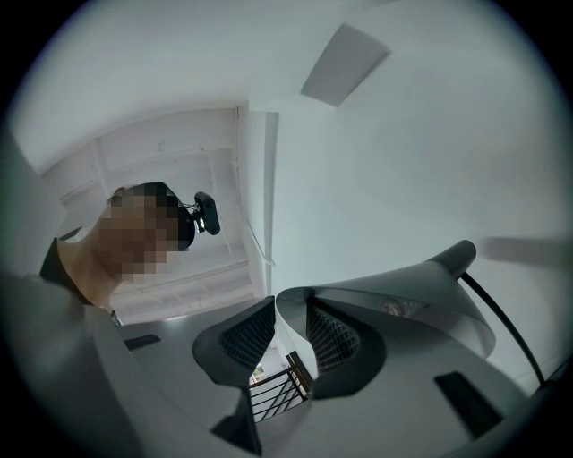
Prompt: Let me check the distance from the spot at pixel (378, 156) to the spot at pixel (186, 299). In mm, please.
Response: 4222 millimetres

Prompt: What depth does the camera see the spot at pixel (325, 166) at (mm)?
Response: 430 millimetres

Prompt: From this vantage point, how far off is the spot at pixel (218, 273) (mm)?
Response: 2788 millimetres

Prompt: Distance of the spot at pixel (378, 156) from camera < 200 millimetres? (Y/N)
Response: N

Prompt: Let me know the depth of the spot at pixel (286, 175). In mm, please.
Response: 685 millimetres

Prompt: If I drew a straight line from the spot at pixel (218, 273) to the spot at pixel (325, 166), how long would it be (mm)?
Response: 3192 millimetres

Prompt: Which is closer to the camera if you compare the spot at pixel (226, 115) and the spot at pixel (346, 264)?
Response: the spot at pixel (346, 264)

